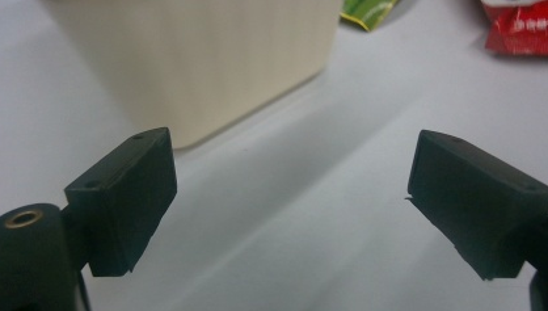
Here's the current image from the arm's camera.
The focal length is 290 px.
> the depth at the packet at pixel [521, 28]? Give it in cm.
18.4cm.
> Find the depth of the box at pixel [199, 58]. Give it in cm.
11.8cm.
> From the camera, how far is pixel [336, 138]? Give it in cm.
15.6cm.
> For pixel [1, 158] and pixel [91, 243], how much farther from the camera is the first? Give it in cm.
9.2cm.
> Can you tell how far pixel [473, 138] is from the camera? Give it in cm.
15.4cm.
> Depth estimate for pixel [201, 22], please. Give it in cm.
10.7cm.
